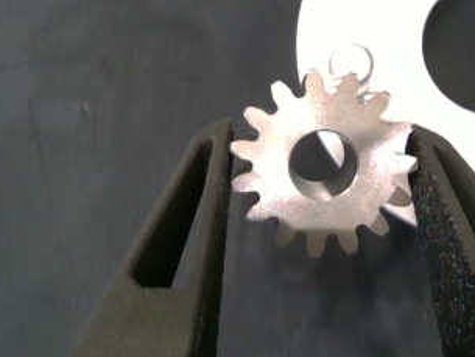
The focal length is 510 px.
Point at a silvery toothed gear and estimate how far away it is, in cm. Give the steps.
Location: (320, 209)
Edge pixels: (319, 75), (326, 240)
Span in the image = √((326 - 319)² + (240 - 75)²) = 165 px
True span ≈ 3.6 cm
Distance = focal length · true span / span in the image = 510 · 3.6 / 165 = 11.1 cm
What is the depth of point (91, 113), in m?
0.188
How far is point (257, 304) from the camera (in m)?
0.179
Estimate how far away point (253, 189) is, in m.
0.109
